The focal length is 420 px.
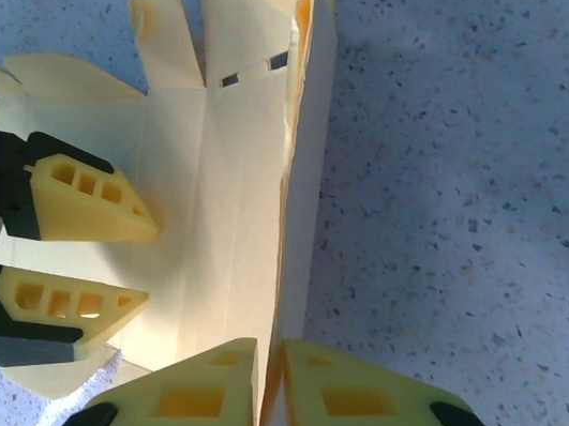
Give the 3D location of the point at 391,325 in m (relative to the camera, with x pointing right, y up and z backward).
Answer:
(0.041, -0.044, -0.165)

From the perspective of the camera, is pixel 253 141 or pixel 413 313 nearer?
pixel 413 313

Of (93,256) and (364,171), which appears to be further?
(93,256)

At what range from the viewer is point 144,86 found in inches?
8.67

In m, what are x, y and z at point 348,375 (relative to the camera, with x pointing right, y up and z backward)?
(0.011, -0.028, -0.074)

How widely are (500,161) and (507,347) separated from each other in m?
0.064

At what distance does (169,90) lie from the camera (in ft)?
0.690

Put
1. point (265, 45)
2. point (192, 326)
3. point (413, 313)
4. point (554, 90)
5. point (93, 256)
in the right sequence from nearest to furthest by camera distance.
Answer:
point (554, 90)
point (413, 313)
point (265, 45)
point (192, 326)
point (93, 256)

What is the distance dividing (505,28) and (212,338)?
17.2 cm

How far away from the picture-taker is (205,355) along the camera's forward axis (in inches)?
3.19

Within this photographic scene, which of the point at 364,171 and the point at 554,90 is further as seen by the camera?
the point at 364,171

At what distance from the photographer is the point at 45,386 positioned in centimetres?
23.7

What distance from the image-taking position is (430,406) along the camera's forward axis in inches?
2.52

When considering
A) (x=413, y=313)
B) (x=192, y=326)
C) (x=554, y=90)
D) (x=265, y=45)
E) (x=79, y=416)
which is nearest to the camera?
(x=79, y=416)

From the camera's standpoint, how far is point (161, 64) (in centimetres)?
20.3

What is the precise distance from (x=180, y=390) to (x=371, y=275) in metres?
0.110

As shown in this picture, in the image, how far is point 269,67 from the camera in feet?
0.597

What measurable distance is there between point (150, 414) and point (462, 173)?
0.131 metres

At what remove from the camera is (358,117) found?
0.170 m

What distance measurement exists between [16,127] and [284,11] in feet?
0.640

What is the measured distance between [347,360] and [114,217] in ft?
0.482

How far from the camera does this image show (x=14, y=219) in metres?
0.191

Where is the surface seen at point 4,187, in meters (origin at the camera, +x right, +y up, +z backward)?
(-0.119, 0.011, -0.172)
